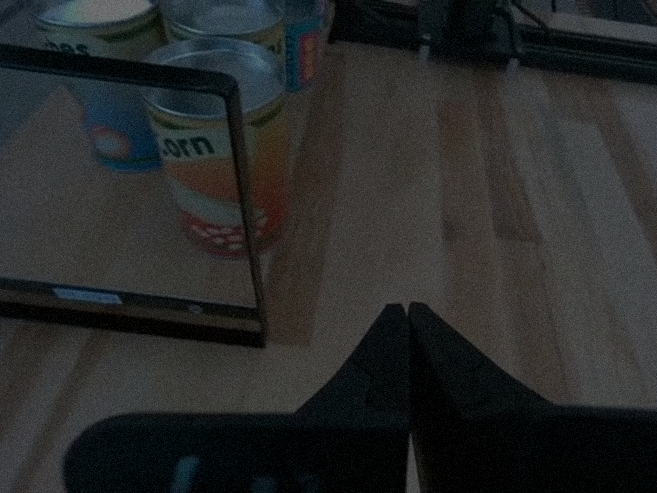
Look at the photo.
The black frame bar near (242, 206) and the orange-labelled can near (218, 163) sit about 4 cm from each other.
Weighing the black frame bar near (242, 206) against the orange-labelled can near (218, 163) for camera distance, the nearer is the black frame bar.
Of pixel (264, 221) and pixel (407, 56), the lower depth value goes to pixel (264, 221).
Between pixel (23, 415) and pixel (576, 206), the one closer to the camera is pixel (23, 415).
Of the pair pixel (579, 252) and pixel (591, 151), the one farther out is pixel (591, 151).
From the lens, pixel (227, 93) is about 14 cm away.
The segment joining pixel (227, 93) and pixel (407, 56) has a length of 44 cm.
